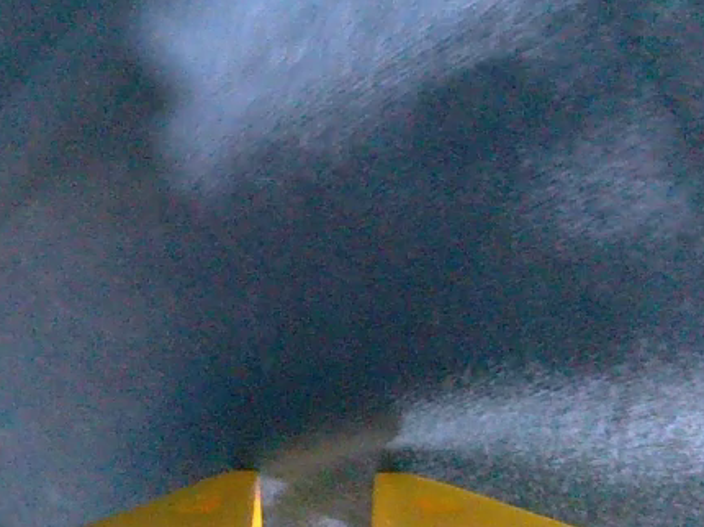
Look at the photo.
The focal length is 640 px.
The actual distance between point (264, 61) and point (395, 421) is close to 0.049 m.
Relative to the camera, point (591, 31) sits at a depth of 0.066 m.
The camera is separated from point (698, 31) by 0.065 m.
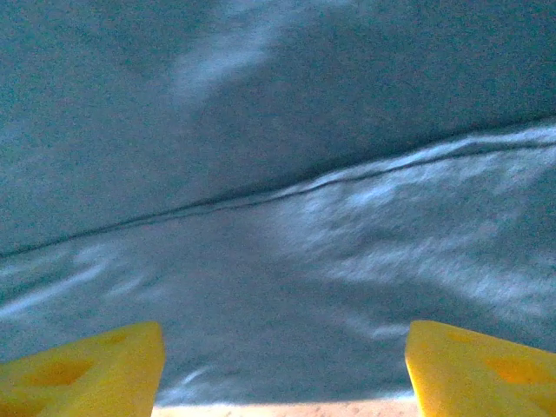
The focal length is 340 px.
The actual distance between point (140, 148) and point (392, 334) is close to 0.149 m.
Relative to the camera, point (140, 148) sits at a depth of 0.159 m.
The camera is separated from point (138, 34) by 0.141 m.
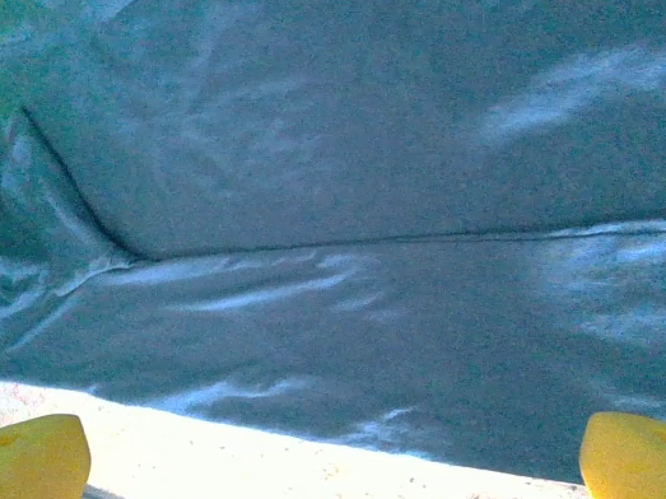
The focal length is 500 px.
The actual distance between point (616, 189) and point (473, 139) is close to 0.070 m.
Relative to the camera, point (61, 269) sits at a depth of 0.409 m.
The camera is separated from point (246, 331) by 0.327 m.
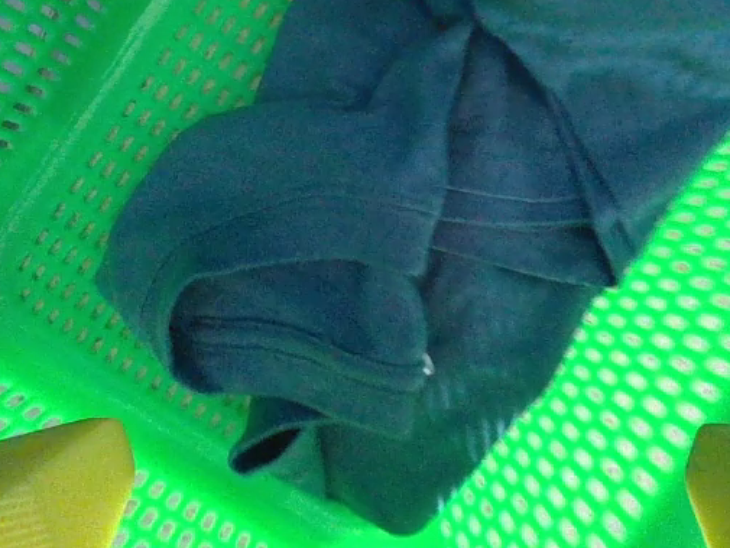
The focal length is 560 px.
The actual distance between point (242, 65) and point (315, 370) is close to 0.117 m.
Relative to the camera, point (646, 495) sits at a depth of 0.147 m.
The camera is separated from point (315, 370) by 0.179 m.
